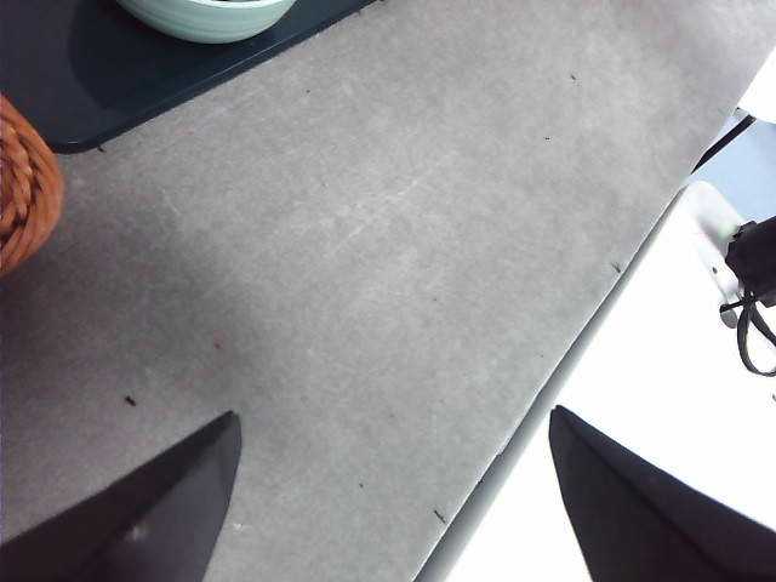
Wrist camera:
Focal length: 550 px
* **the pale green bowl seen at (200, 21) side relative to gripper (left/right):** left
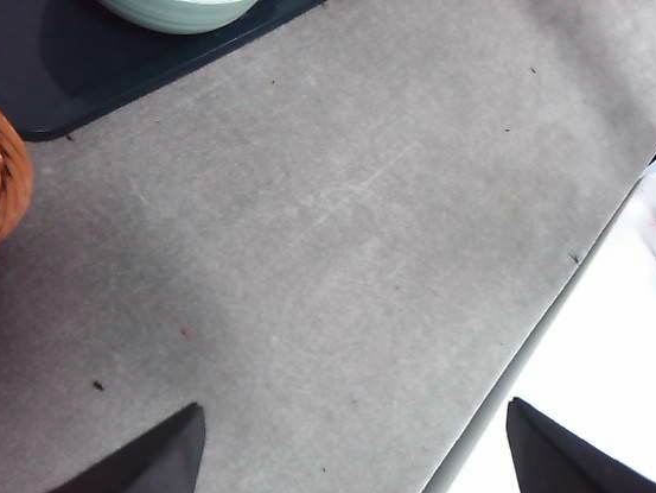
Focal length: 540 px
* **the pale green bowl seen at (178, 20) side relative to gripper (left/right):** left
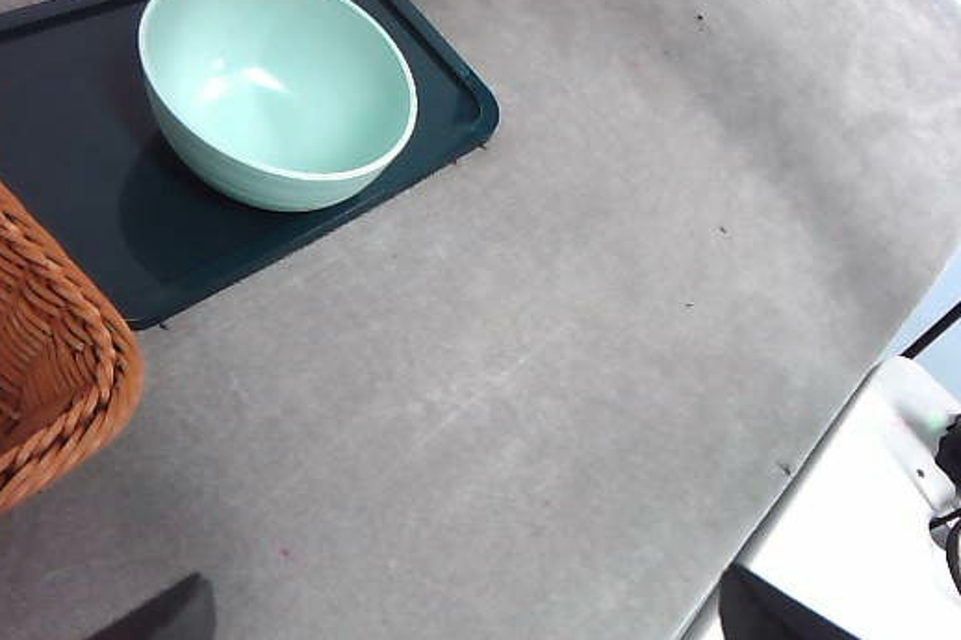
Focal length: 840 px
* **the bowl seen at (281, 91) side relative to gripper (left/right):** left
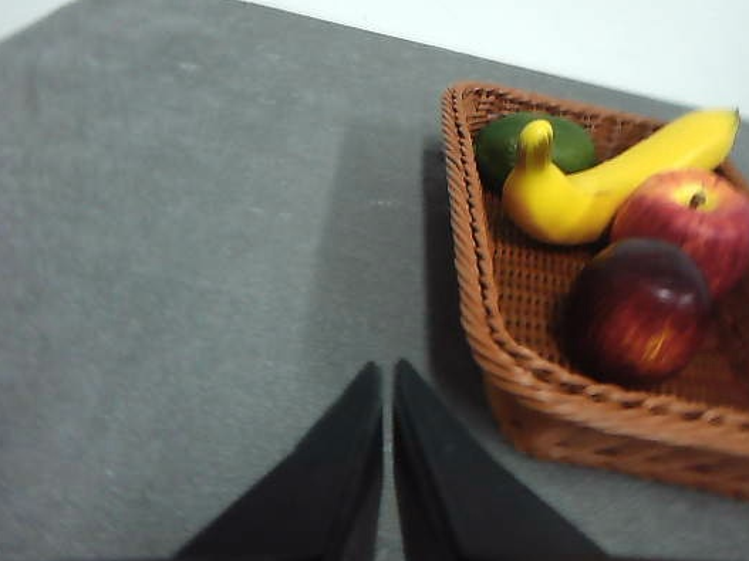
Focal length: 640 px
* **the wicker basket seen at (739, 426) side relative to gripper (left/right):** right
